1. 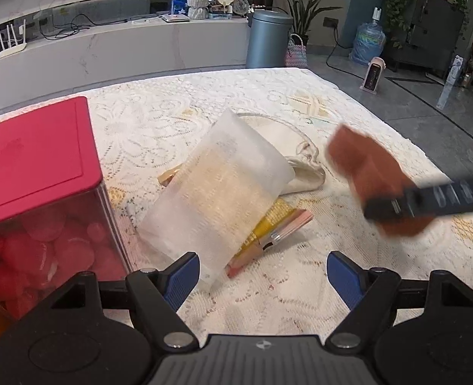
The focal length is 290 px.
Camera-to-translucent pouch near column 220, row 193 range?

About 0.240 m.

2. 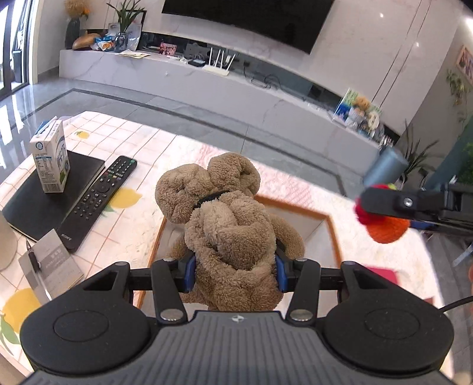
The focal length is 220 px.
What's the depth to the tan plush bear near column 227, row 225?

About 0.118 m.

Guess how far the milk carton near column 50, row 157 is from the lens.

About 0.234 m.

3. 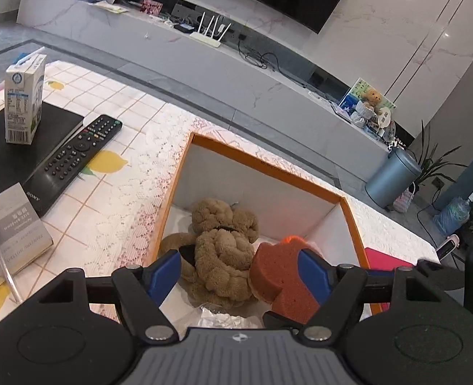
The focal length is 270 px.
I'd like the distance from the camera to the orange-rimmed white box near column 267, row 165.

About 0.303 m.

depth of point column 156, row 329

About 0.061 m.

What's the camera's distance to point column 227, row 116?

About 1.542 m.

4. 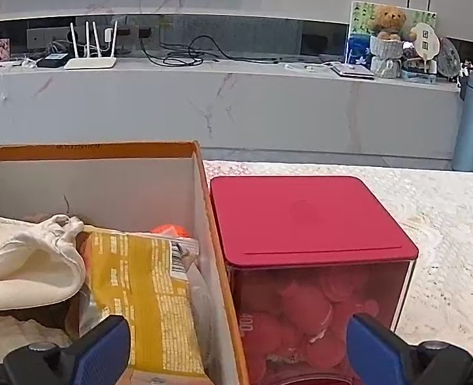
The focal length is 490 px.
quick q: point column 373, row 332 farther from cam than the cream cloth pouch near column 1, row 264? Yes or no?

No.

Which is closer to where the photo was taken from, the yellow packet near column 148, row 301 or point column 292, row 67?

The yellow packet near column 148, row 301.

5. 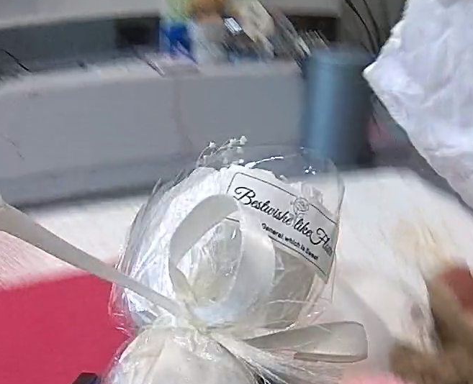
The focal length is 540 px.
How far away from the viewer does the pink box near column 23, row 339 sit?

About 0.247 m.

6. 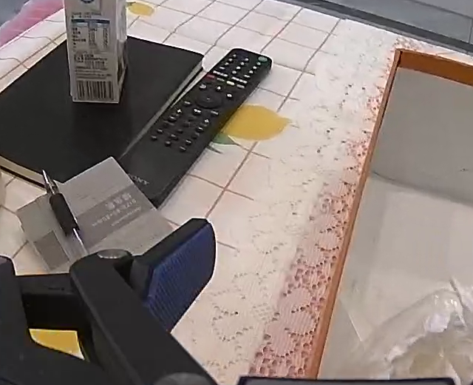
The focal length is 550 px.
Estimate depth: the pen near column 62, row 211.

About 0.347 m.

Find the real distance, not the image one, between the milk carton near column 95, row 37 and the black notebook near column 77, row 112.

About 0.073 m.

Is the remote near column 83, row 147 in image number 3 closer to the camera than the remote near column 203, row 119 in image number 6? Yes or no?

Yes.

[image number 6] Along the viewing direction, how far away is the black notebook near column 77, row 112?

About 0.449 m.

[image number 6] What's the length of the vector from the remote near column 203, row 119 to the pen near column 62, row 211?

About 0.155 m.

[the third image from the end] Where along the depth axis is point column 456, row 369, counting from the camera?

About 0.083 m.

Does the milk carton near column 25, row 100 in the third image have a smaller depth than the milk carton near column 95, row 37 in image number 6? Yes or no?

Yes.

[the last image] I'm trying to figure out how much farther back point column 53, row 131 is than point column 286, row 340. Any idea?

About 0.103 m.

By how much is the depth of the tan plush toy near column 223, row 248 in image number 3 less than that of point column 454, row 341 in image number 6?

0.057 m.

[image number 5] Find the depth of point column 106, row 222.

About 0.595 m.

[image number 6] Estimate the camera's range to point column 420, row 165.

About 0.393 m.

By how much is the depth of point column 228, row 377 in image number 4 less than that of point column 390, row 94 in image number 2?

1.186 m.

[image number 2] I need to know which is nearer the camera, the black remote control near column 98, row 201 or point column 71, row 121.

The black remote control near column 98, row 201.

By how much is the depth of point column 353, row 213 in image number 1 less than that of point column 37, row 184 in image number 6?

0.110 m.

